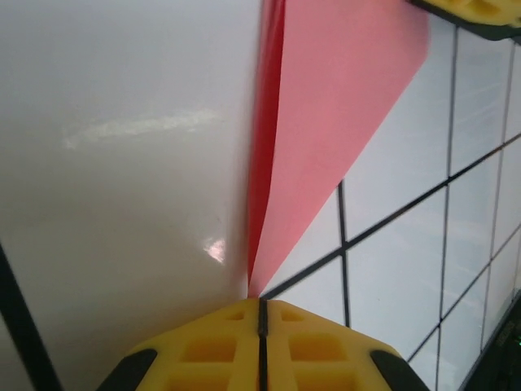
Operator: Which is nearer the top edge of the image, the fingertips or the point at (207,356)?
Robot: the fingertips
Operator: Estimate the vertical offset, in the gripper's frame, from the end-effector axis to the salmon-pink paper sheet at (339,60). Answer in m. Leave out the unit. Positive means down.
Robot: -0.066
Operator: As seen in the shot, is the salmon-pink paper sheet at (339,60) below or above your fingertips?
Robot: above
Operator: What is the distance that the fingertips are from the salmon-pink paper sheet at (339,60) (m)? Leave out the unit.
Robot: 0.085
